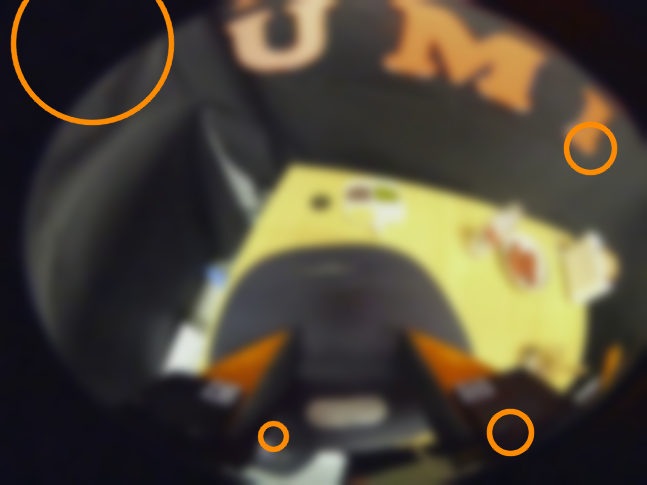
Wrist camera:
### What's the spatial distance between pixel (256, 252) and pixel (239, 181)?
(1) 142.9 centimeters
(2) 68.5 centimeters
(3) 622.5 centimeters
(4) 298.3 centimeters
(2) 68.5 centimeters

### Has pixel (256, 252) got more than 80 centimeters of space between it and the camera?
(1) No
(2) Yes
(1) No

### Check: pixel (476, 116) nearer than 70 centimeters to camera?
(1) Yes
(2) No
(1) Yes

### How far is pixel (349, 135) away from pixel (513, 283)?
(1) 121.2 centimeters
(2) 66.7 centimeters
(2) 66.7 centimeters

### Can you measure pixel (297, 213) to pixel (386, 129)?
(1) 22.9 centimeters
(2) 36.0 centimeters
(2) 36.0 centimeters

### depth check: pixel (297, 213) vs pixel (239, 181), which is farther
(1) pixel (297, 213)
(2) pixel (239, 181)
(2) pixel (239, 181)

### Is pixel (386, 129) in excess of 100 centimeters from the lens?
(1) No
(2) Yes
(1) No

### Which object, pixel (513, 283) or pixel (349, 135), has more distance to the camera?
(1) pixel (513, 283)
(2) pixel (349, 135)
(2) pixel (349, 135)

